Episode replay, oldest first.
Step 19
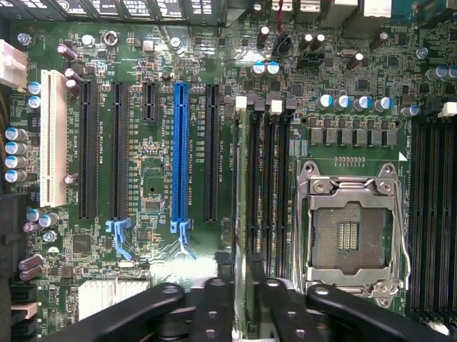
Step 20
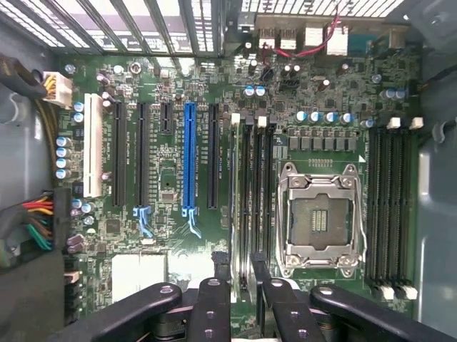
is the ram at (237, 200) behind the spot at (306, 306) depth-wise Yes.
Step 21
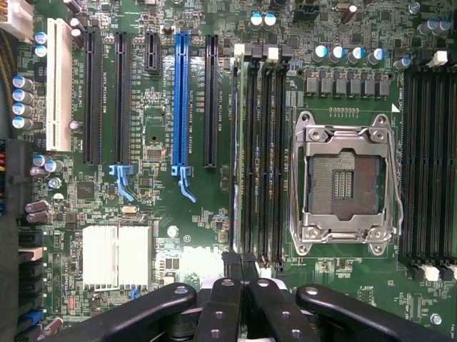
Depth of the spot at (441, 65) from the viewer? 191 mm.
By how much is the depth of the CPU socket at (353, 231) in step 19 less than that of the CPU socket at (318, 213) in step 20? 56 mm.
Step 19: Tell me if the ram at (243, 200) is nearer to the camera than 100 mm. No.
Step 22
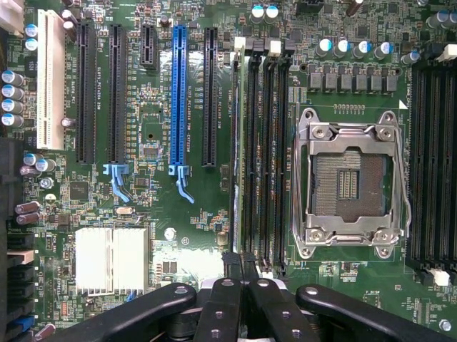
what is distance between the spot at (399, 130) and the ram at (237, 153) 114 mm.
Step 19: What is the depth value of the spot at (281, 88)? 193 mm.
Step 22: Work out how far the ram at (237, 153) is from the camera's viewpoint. 190 mm.
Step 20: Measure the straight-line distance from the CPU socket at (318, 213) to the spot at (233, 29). 174 mm.
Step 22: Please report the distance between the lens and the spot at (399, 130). 193 mm.
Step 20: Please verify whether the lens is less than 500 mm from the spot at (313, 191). Yes.
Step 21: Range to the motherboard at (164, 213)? 200 mm.
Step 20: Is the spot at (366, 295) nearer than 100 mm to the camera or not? No.
